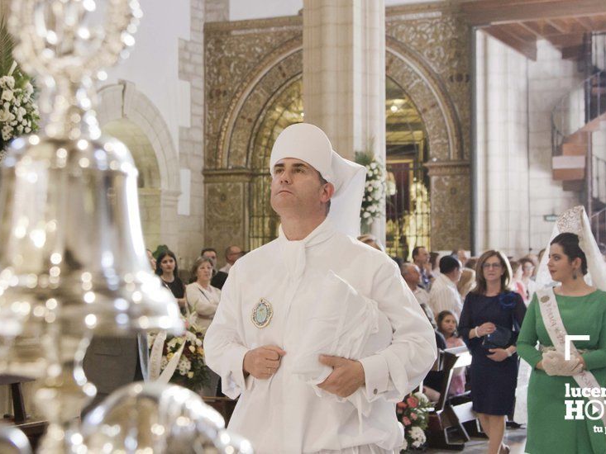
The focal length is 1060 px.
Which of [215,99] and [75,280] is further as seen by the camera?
[215,99]

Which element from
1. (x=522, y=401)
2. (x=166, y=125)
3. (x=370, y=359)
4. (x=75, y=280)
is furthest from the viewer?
(x=166, y=125)

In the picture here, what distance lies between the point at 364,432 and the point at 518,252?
16.1m

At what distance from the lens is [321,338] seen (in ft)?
8.90

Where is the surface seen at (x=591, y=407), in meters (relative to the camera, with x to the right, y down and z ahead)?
(1.70, 1.06, 6.25)

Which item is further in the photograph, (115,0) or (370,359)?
(370,359)

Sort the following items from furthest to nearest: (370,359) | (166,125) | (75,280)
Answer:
1. (166,125)
2. (370,359)
3. (75,280)

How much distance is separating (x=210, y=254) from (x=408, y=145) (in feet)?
20.6

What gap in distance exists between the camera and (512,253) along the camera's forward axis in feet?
61.4

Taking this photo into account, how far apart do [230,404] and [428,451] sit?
2.11m

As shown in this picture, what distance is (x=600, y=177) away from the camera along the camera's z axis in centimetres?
1917

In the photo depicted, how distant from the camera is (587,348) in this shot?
20.2ft

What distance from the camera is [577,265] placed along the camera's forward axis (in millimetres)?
6279

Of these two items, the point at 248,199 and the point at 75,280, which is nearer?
the point at 75,280

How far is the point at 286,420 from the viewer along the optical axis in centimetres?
312

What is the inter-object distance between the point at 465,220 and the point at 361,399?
1617 cm

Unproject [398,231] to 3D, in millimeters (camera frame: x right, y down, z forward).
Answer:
(1784, 85, 19730)

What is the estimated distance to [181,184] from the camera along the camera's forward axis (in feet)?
64.8

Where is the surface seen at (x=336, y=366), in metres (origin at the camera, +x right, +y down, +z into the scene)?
(0.09, 0.38, 2.85)

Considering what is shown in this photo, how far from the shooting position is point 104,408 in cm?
90

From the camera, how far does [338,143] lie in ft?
38.8

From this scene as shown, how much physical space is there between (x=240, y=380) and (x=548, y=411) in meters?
3.42

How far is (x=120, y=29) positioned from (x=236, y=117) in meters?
19.9
